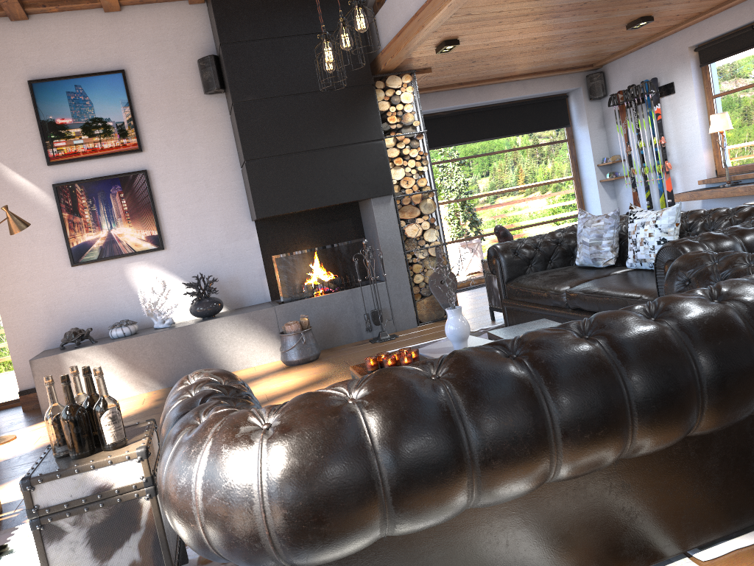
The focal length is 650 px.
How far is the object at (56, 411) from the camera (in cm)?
227.5
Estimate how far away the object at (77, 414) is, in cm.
222.9
